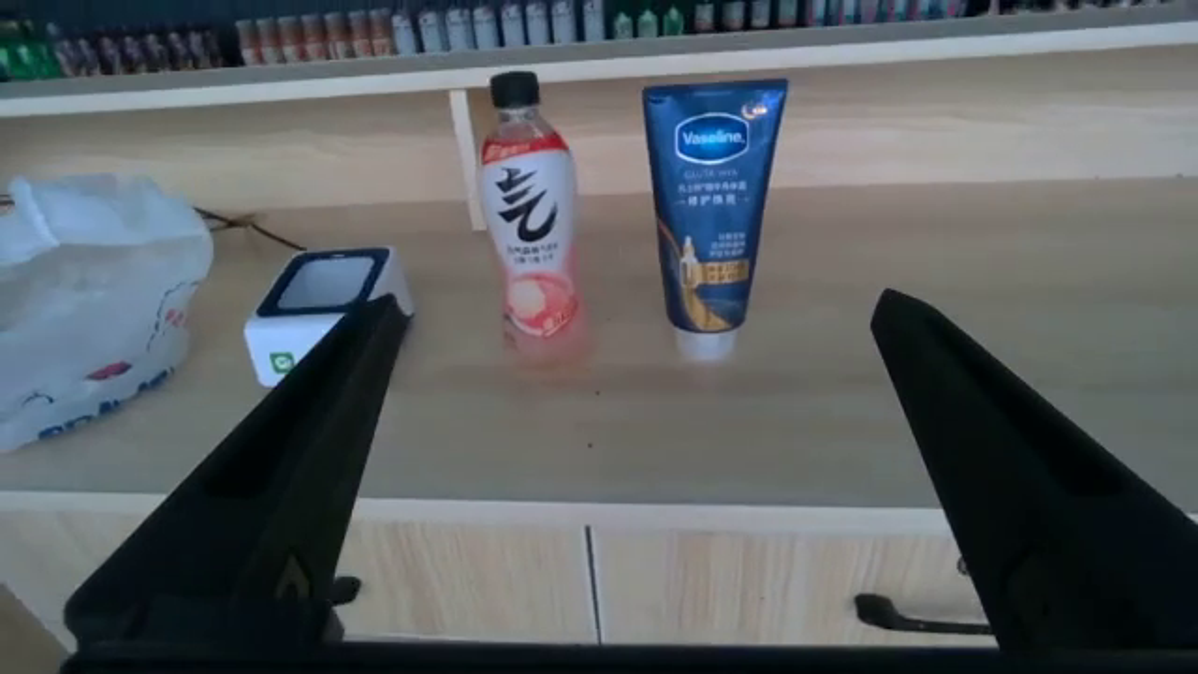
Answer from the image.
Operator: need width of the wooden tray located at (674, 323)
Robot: There isn't a wooden tray in this view.
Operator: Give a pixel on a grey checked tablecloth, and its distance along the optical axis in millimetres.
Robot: The camera can't see the grey checked tablecloth from here.
